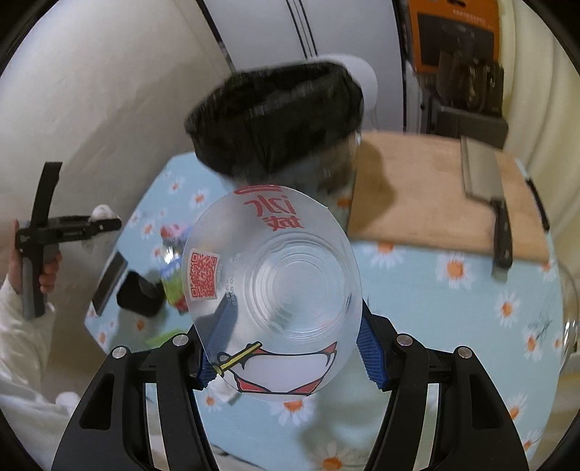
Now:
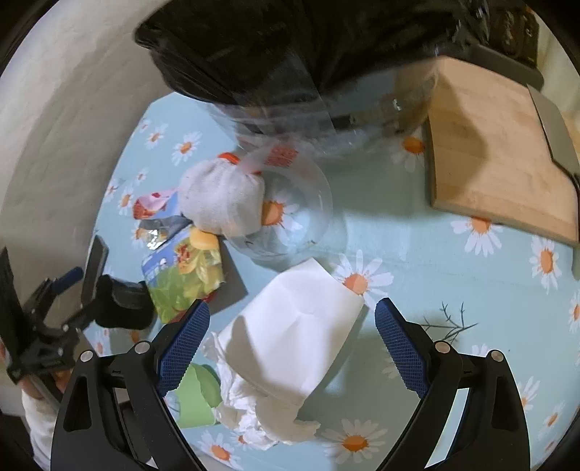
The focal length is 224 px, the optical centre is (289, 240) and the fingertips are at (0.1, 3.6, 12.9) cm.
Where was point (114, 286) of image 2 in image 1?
[140, 280]
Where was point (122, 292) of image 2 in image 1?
[145, 284]
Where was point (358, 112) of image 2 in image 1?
[301, 179]
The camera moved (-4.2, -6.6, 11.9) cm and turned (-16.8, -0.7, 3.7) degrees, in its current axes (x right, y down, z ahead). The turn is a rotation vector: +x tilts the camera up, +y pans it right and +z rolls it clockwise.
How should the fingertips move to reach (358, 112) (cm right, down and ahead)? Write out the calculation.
In image 1: (301, 179)
Lens distortion: too large to triangulate
Depth ≈ 11.2 cm
Right of the camera ≈ 4.1 cm
Down from the camera ≈ -7.6 cm
From the fingertips = (right, down, depth) - fingertips = (4.1, -7.6, 11.2) - (0.1, 3.6, 12.9) = (4.0, -11.2, -1.7) cm
If I closed now, would that point be between the fingertips? no
